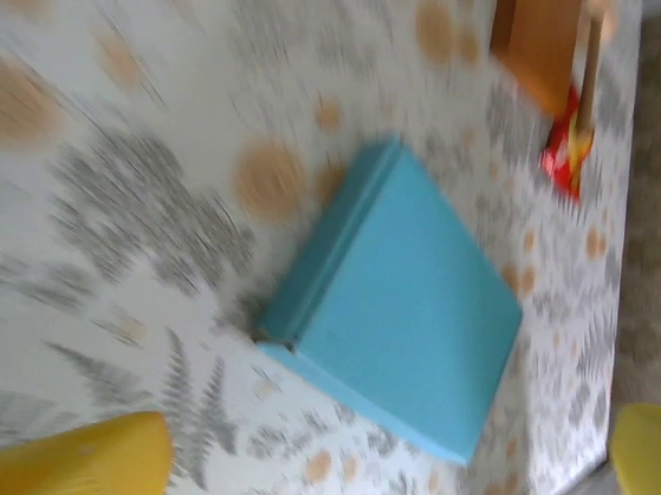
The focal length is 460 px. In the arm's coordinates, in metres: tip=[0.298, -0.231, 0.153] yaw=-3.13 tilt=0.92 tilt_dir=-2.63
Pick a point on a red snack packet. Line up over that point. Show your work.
Red snack packet: pixel (565, 150)
Spot straight below the gripper: (131, 337)
Error right in the picture ≈ 0.399 m
Error up in the picture ≈ 0.121 m
Picture right, in the arm's axes = (cos(yaw), sin(yaw)) = (cos(-3.13), sin(-3.13)) = (-1.000, -0.012)
Picture up, in the arm's axes = (-sin(yaw), cos(yaw)) = (0.012, -1.000)
Move = error right × picture right + error up × picture up = 0.399 × (-1.000, -0.012) + 0.121 × (0.012, -1.000) = (-0.398, -0.126) m
Goal = tip + move = (0.298, -0.231) + (-0.398, -0.126) = (-0.100, -0.357) m
Length of the move = √((-0.398)² + (-0.126)²) = 0.417 m
Lined up before the move (within 0.02 m)? 0.417 ≥ 0.02, so no
